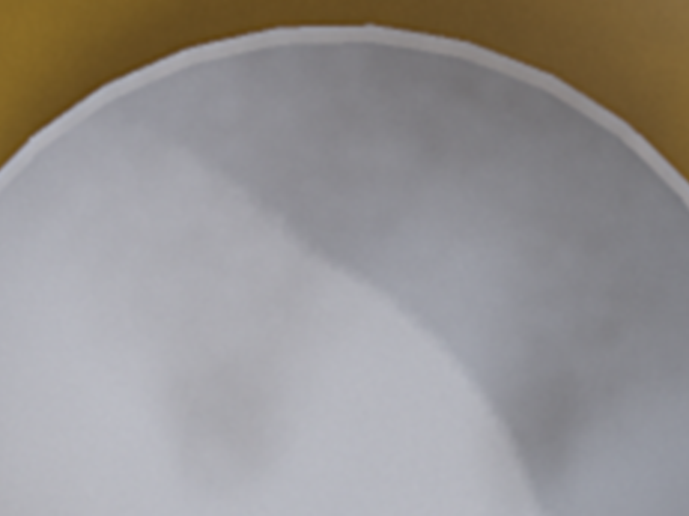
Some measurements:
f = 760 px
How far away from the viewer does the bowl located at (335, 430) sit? about 179mm
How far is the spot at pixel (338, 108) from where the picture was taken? about 151mm
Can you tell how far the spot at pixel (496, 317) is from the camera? about 176mm
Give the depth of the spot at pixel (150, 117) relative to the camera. about 143mm
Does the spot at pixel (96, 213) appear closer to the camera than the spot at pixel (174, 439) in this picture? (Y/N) Y
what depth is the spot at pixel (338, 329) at about 177mm
